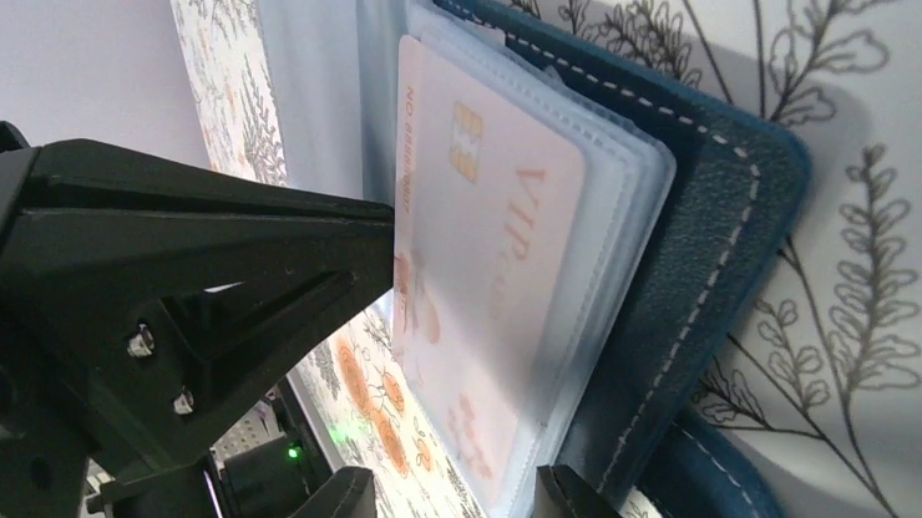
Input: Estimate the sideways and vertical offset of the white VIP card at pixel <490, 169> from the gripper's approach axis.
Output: Right: 0.4 cm, up: 5.4 cm.
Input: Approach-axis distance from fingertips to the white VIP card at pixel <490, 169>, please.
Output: 1.2 cm.
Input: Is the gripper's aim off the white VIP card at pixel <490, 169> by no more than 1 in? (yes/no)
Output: No.
